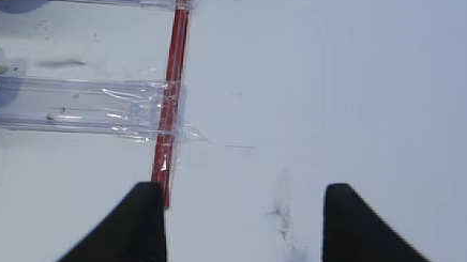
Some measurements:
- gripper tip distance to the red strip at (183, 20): 0.272m
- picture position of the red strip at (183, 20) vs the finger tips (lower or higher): higher
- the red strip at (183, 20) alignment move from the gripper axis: left 0.042m, then down 0.025m
